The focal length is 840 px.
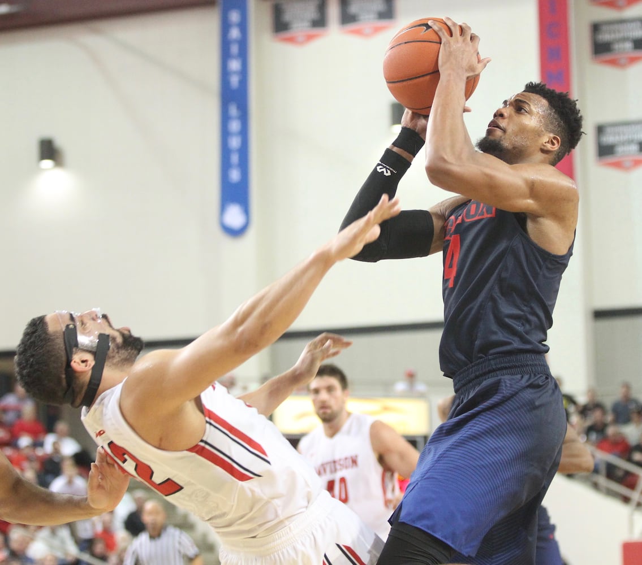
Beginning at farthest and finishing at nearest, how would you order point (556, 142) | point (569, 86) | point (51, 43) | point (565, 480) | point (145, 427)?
point (51, 43) > point (569, 86) > point (565, 480) > point (556, 142) > point (145, 427)

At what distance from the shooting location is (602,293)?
48.5ft

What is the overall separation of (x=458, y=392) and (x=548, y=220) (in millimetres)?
708

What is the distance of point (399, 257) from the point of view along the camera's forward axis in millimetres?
3637

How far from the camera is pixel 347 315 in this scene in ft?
50.0

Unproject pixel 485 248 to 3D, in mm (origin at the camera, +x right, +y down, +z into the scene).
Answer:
(608, -125, 3111)

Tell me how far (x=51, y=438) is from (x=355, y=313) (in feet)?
18.3

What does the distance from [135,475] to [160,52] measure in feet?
48.4

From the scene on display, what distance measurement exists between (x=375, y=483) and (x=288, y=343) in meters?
9.40

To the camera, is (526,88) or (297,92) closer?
(526,88)

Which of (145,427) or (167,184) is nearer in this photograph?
(145,427)

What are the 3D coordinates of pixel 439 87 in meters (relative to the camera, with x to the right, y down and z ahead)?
(0.43, -0.72, 3.08)

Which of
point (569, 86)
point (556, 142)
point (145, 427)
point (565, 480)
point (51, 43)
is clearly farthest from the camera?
point (51, 43)

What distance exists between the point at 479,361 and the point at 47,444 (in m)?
11.3

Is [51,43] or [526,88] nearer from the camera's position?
[526,88]

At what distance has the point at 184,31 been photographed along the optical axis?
54.3 ft

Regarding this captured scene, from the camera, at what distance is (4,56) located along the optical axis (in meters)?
17.5

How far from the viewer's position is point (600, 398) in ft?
46.5

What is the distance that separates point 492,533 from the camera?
2.90m

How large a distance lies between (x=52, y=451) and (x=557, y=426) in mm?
10947

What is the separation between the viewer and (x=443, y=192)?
1305 cm

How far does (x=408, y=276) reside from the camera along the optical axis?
1477 cm

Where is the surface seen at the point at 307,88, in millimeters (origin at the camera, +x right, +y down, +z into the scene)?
(-248, -3697, 15969)
